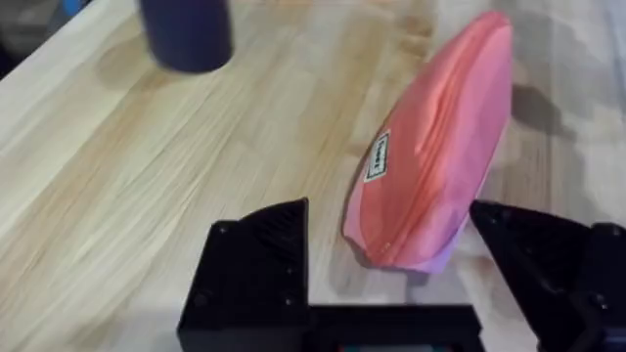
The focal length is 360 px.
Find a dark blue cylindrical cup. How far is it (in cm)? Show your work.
Location: (188, 23)
Opposite edges: (147, 36), (230, 36)
Size in pixels = 230 - 147 = 83 px
Physical size ~ 6.6 cm
Distance from the camera = focal length * physical size / size in pixels = 360 * 6.6 / 83 = 28.6 cm
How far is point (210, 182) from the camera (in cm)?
26.5
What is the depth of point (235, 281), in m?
0.110
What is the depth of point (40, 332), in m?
0.205
